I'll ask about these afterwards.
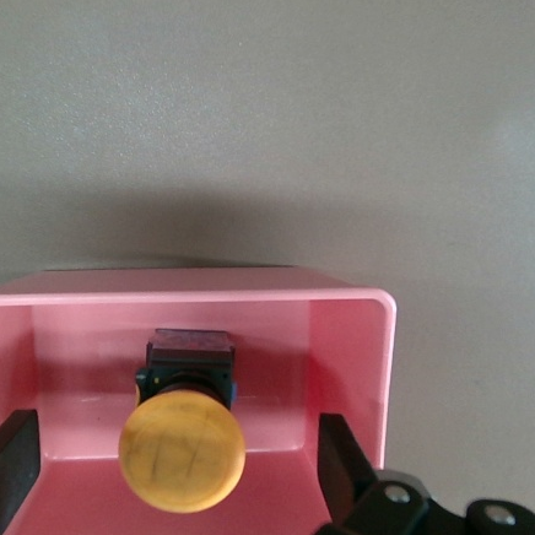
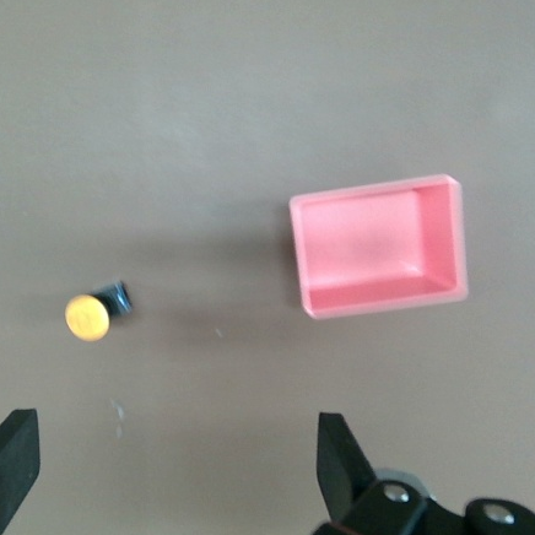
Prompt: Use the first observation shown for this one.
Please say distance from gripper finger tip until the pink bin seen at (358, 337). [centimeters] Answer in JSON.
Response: {"answer_cm": 7.1}

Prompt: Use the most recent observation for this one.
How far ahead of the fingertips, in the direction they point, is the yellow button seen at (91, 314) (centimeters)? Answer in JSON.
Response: {"answer_cm": 28.0}

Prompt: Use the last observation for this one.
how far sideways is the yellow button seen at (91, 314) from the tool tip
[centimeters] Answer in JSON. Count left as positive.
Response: {"left_cm": 10.1}

